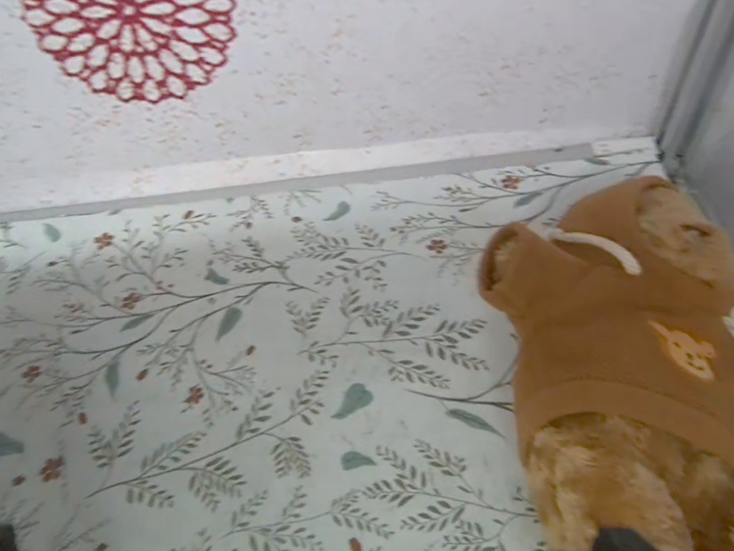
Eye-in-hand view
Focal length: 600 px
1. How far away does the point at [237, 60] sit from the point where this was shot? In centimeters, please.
48.7 cm
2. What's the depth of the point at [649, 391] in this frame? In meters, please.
0.324 m
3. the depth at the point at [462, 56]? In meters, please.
0.506 m
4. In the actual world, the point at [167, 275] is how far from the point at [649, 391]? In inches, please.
14.4 in
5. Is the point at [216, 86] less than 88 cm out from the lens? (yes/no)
yes
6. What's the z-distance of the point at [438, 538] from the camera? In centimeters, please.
38.2 cm
